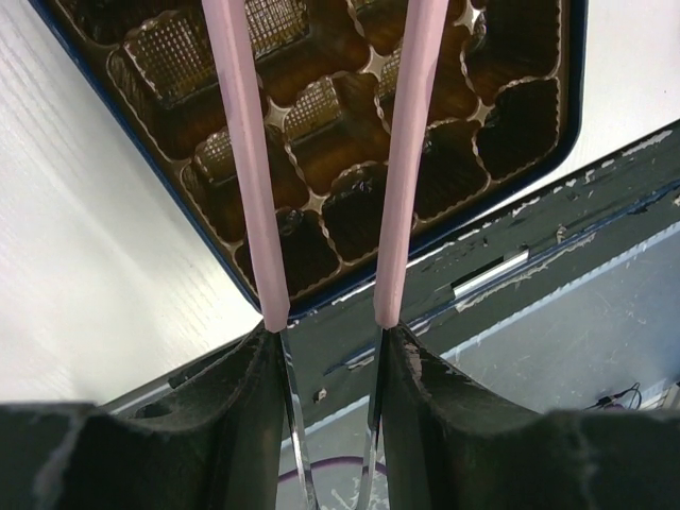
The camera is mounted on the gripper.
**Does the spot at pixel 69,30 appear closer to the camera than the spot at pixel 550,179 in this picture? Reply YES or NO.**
YES

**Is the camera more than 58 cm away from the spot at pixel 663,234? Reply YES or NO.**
NO

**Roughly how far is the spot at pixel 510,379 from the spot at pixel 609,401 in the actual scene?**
25.9 cm

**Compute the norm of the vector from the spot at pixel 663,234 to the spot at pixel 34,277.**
50.2 cm

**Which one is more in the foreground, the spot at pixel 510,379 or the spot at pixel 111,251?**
the spot at pixel 111,251

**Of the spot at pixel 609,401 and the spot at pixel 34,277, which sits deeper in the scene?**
the spot at pixel 609,401

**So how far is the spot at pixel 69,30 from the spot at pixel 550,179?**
30.4 cm

